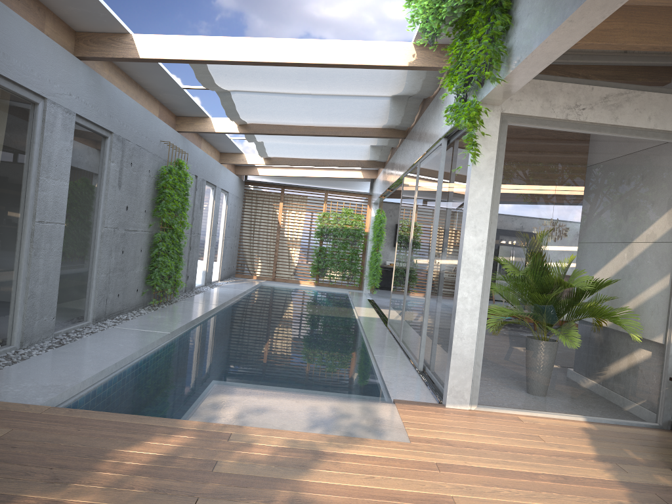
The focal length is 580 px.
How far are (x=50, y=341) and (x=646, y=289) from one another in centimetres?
599

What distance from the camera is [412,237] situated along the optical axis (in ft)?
27.8

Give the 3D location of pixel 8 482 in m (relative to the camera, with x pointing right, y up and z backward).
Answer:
(-1.61, -1.14, -2.87)

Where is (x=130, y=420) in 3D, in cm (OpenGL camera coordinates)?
(-140, -115, -395)

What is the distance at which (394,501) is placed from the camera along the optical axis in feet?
10.2

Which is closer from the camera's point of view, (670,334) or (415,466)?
(415,466)

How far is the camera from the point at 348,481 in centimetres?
332

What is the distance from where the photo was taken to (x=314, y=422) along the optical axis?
4348 millimetres

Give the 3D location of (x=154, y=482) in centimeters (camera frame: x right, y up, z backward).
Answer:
(-95, -120, -305)

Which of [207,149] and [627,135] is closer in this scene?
[627,135]

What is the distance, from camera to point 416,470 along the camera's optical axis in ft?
11.8

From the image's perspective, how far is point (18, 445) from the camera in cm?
334

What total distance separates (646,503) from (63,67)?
628 centimetres

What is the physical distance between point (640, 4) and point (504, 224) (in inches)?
78.9

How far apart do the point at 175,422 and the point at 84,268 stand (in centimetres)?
388

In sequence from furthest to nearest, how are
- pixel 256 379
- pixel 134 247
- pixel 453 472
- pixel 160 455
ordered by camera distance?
pixel 134 247
pixel 256 379
pixel 453 472
pixel 160 455

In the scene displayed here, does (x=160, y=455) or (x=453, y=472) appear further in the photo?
(x=453, y=472)

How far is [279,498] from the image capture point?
9.87 ft

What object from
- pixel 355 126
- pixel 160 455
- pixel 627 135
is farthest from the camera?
pixel 355 126

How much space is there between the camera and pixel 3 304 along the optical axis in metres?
5.46

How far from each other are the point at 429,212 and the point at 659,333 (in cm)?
289

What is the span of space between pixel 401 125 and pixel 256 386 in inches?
232

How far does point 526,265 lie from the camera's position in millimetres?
5218
